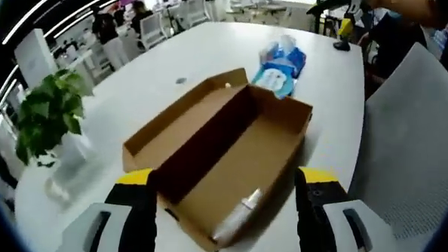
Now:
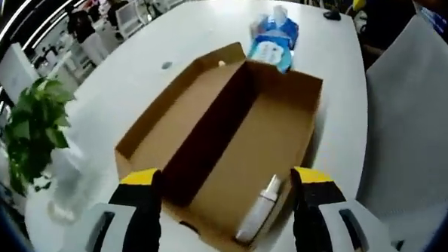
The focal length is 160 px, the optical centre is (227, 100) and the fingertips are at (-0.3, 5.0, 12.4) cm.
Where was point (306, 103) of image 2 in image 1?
[296, 127]
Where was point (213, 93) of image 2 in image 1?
[215, 109]
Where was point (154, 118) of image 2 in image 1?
[161, 125]
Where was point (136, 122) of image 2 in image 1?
[144, 127]
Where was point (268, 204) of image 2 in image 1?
[246, 212]
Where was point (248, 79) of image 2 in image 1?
[249, 101]
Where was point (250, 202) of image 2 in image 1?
[232, 208]
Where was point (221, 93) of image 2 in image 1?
[219, 112]
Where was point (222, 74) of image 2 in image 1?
[225, 94]
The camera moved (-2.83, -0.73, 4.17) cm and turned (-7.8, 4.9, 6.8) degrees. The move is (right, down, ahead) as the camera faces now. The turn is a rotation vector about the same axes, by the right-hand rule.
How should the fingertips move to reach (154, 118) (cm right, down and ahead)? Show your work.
Same point in image 1: (161, 125)
Lens distortion: small
Corrected for the turn = (161, 125) rotated by (7.8, -4.9, -6.8) degrees = (148, 112)
Disparity in x = 148 − 154 = -6 px, too small to triangulate
Estimated depth ≈ 32.9 cm
Right of the camera ≈ -16.3 cm
Down from the camera ≈ 4.0 cm
From the fingertips = (right, down, depth) − fingertips = (-16.3, 4.0, 32.9) − (-0.3, 5.0, 12.4) = (-16.0, -1.0, 20.5) cm
Between the fingers? no
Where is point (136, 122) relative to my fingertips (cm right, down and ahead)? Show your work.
Same point in image 1: (144, 127)
Lens distortion: too large to triangulate
Estimated depth ≈ 30.1 cm
Right of the camera ≈ -19.4 cm
Down from the camera ≈ 4.8 cm
From the fingertips = (right, down, depth) − fingertips = (-19.4, 4.8, 30.1) − (-0.3, 5.0, 12.4) = (-19.1, -0.2, 17.7) cm
Between the fingers? no
